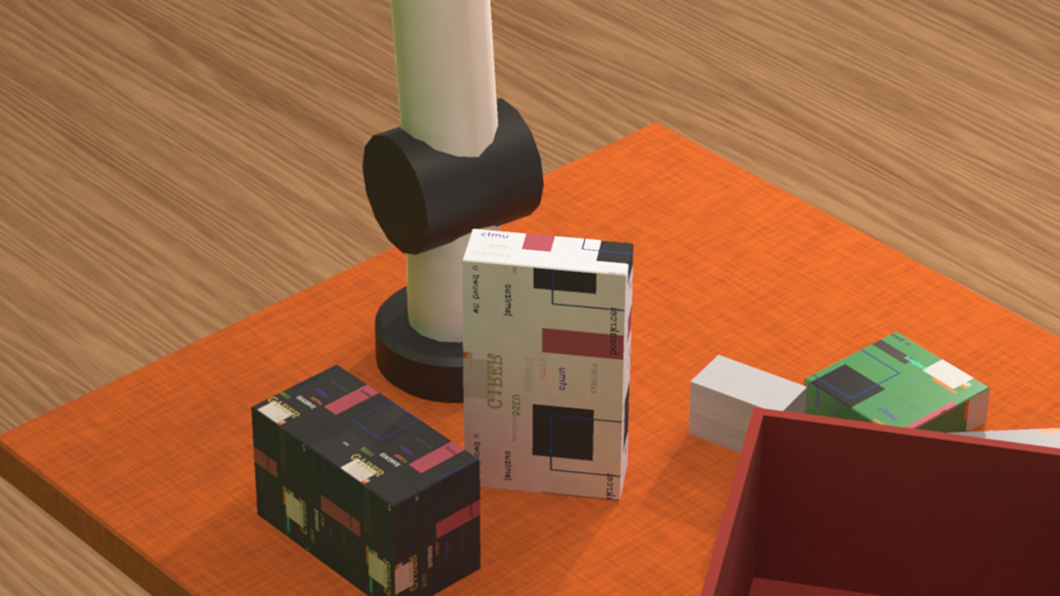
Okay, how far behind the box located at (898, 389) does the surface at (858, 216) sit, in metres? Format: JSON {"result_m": 1.88}
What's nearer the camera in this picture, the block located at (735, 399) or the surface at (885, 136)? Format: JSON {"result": "block located at (735, 399)"}
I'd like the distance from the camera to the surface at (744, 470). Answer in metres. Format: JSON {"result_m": 1.62}
